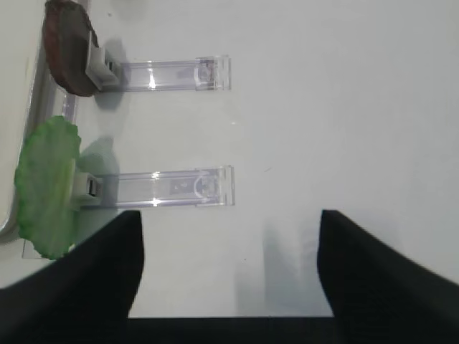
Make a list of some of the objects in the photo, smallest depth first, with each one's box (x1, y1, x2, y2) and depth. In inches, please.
- green lettuce leaf: [14, 116, 81, 259]; 10.4 in
- clear plastic stand: [80, 166, 235, 209]; 13.4 in
- clear plastic stand: [85, 35, 231, 92]; 14.9 in
- white tray: [0, 0, 44, 241]; 15.3 in

